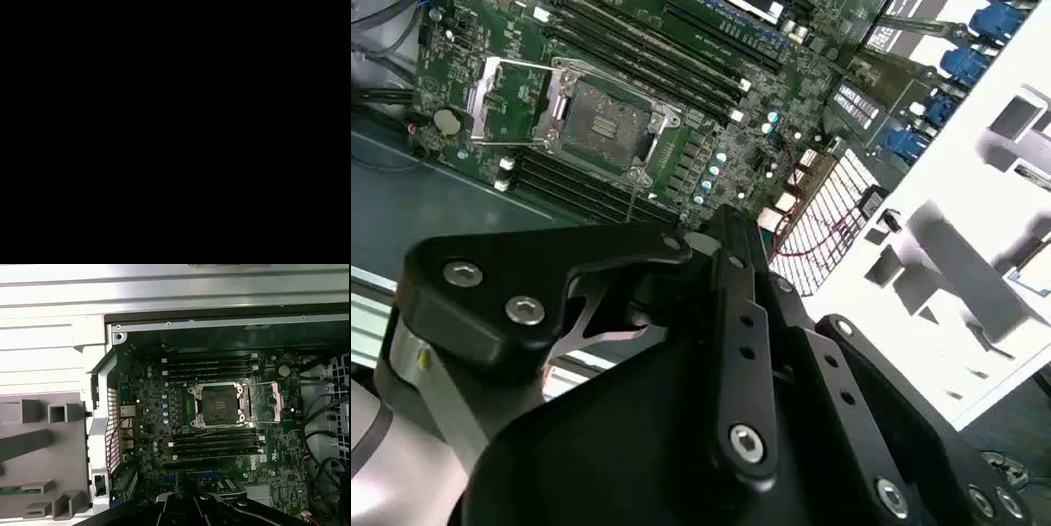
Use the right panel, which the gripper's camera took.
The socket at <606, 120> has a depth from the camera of 335 mm.
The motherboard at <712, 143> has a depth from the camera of 343 mm.
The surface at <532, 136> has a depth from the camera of 345 mm.
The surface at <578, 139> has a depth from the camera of 343 mm.
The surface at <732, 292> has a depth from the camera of 104 mm.
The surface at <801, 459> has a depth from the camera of 76 mm.
